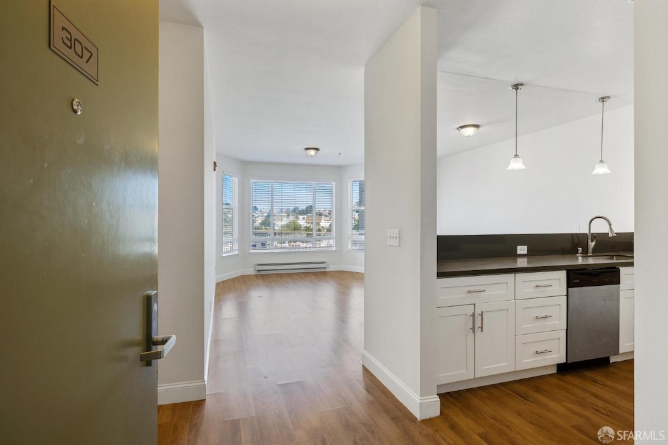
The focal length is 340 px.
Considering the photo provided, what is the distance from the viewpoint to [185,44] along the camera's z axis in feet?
7.64

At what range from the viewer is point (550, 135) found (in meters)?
4.90

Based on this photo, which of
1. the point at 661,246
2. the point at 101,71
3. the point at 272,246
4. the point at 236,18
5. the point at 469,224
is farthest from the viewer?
the point at 272,246

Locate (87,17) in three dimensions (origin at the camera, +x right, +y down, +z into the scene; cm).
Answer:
(-41, -34, 57)

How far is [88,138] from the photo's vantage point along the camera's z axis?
1.88ft

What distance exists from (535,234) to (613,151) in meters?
1.76

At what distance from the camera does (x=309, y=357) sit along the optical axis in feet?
10.0

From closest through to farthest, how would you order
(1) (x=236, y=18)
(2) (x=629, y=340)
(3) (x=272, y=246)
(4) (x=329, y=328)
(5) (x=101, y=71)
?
(5) (x=101, y=71)
(1) (x=236, y=18)
(2) (x=629, y=340)
(4) (x=329, y=328)
(3) (x=272, y=246)

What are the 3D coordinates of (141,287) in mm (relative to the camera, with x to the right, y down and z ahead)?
(-463, 156, 819)

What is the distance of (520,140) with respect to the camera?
539 cm

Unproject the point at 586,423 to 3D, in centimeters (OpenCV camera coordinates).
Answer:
(152, 121, 205)

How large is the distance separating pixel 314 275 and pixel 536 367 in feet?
18.4

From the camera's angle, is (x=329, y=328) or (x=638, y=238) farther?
(x=329, y=328)

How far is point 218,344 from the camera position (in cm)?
337

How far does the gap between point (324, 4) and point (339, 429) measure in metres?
2.57

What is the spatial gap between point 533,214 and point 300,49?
4274 mm

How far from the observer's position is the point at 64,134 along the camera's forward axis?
1.68ft

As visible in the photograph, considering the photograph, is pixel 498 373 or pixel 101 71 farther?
pixel 498 373

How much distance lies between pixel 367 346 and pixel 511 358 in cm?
110

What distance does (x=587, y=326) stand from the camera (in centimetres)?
279

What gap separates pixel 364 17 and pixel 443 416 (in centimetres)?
262

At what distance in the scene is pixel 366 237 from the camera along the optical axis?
9.75ft
